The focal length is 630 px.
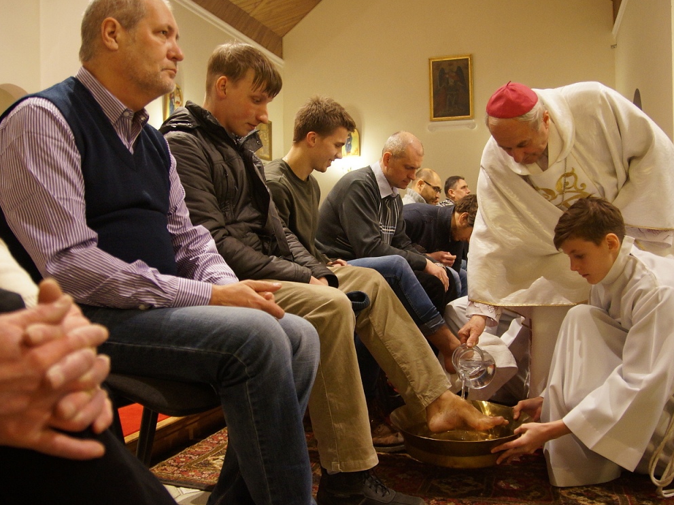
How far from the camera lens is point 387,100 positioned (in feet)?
33.3

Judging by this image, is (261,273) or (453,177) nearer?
(261,273)

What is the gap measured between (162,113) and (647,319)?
255 inches

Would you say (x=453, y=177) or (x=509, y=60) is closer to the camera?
(x=453, y=177)

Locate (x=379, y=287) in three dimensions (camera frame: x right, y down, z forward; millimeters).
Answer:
(153, 124, 2250)

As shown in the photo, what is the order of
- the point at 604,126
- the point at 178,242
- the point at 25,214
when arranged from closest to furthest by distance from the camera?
the point at 25,214, the point at 178,242, the point at 604,126

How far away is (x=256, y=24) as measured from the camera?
990cm

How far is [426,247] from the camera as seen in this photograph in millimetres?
4189

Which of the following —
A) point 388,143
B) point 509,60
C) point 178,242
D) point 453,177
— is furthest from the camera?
point 509,60

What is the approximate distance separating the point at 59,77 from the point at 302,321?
631 centimetres

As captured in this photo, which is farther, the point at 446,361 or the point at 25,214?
the point at 446,361

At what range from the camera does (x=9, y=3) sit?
6.54 meters

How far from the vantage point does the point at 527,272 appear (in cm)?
285

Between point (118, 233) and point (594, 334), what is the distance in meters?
1.66

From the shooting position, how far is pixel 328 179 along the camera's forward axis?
1037 cm

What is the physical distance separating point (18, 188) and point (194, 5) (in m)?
7.47

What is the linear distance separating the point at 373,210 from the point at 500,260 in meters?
0.88

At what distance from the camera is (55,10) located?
6.89 meters

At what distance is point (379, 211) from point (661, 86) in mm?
3716

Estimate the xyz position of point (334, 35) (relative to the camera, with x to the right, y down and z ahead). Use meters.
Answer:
(-0.04, -3.59, 10.50)

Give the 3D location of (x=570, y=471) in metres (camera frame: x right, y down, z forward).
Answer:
(0.80, 0.75, 2.13)

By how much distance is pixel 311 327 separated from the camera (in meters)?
1.61

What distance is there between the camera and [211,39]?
8.58 metres
